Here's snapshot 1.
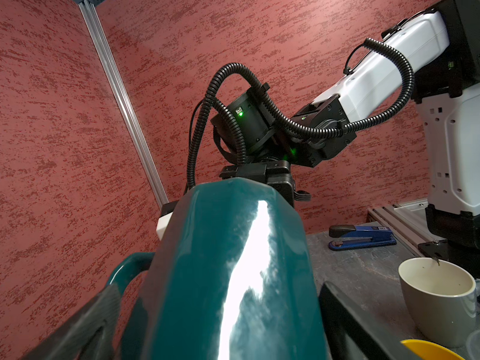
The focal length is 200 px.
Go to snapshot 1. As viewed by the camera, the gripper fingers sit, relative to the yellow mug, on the left.
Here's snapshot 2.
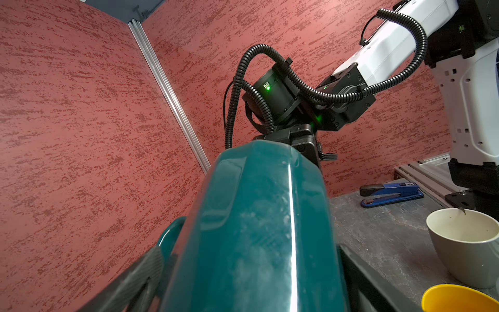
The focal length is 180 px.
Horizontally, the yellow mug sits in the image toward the right.
